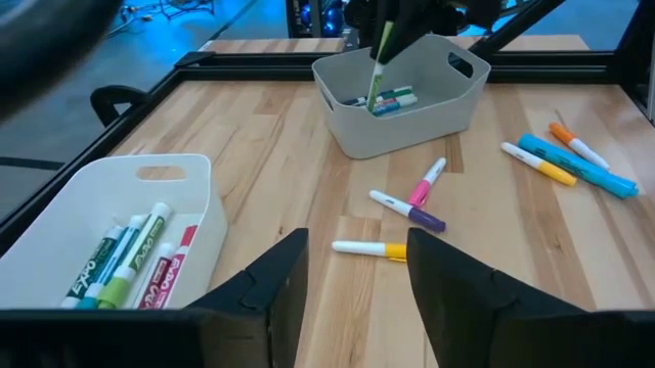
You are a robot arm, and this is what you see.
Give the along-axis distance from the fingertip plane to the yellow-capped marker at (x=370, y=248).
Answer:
179 millimetres
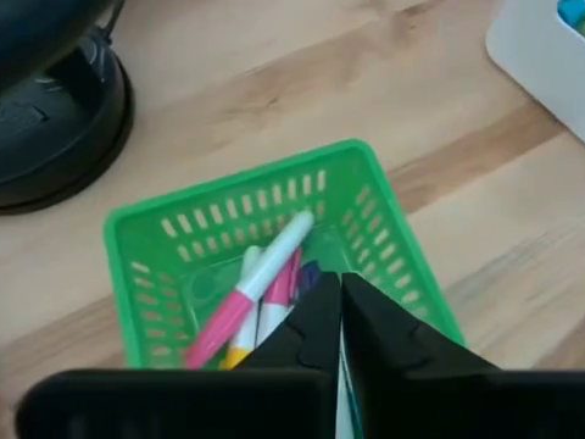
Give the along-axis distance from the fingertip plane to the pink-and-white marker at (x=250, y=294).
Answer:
60 millimetres
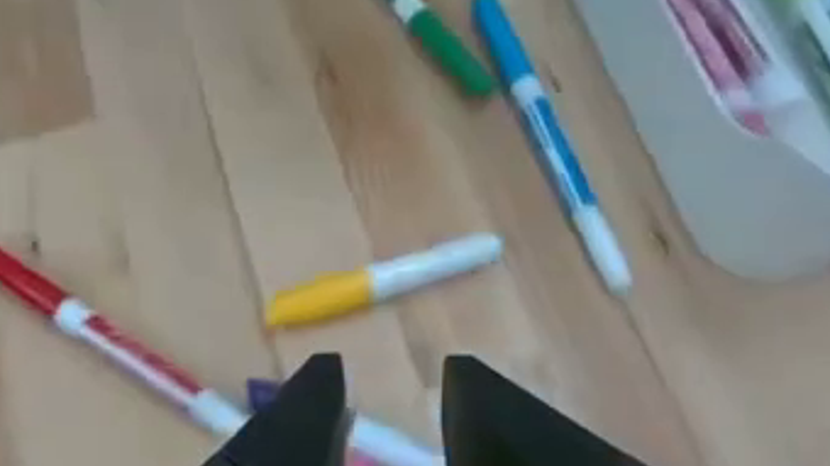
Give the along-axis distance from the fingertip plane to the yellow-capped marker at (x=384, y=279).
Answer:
155 millimetres
